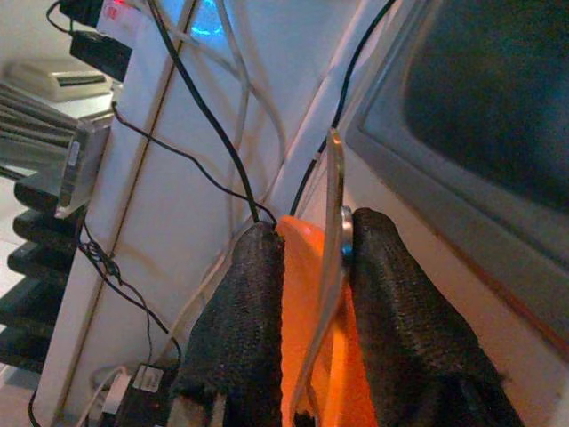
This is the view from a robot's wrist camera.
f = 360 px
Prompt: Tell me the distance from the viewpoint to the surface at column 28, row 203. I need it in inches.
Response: 18.6

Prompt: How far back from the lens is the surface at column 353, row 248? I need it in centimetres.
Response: 9.0

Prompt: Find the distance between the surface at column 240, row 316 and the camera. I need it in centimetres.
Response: 6.6

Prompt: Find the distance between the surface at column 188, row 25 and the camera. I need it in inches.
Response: 14.4

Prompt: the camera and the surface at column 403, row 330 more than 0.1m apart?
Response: No.

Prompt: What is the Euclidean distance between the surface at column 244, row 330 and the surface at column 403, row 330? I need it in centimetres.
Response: 2.8

